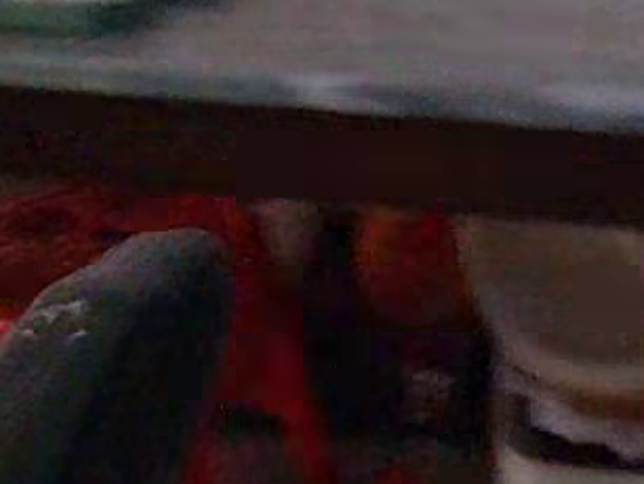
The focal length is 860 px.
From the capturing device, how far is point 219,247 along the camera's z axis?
0.106 m

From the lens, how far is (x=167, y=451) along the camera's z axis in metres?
0.082

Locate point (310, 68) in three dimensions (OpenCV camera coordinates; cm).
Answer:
(-0.6, -10.1, 50.1)

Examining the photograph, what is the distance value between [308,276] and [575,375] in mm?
367

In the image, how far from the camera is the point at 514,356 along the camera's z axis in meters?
0.892

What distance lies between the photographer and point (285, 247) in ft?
3.619

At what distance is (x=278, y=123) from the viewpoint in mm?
470

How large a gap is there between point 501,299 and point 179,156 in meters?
0.556

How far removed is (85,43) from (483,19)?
0.828ft

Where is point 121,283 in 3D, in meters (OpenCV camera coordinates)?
(-0.018, 0.004, 0.083)

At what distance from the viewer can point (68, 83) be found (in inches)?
19.67

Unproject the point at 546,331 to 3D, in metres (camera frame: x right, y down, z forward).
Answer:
(0.245, 0.099, 0.914)

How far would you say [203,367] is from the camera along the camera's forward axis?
3.74 inches

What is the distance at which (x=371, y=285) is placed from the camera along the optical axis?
3.449 feet

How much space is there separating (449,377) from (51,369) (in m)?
1.050

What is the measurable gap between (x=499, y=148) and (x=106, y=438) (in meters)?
0.396

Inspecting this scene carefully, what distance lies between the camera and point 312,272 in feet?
3.553
